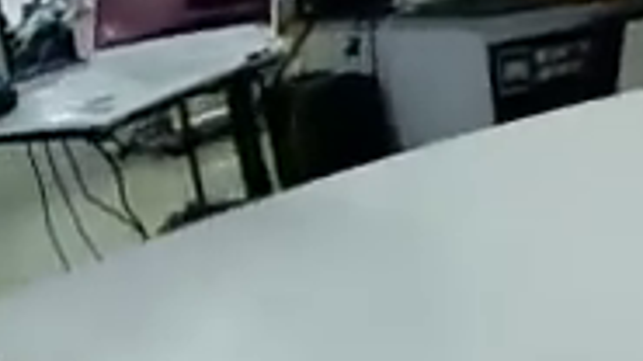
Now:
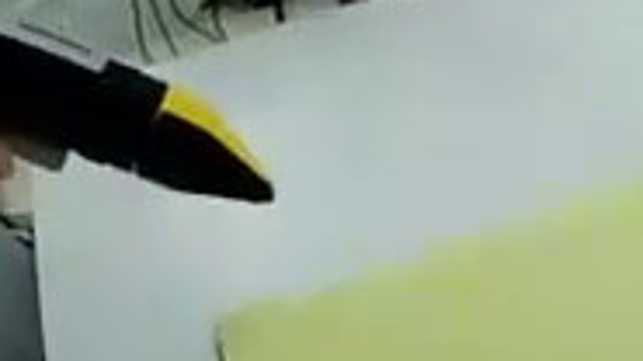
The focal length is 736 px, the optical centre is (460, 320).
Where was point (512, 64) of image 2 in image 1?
[411, 287]
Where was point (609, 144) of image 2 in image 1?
out of view
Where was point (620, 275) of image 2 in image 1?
out of view
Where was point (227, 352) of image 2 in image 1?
out of view
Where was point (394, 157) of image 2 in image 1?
out of view
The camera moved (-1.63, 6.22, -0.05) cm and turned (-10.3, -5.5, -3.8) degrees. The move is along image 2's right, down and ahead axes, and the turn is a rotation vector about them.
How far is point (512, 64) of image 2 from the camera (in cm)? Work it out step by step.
Same point in image 1: (411, 287)
Lens distortion: too large to triangulate
Depth by eye ≈ 45.4 cm
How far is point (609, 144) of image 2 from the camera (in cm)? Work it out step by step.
Same point in image 1: out of view, so can't triangulate
Depth by eye ≈ 34.6 cm
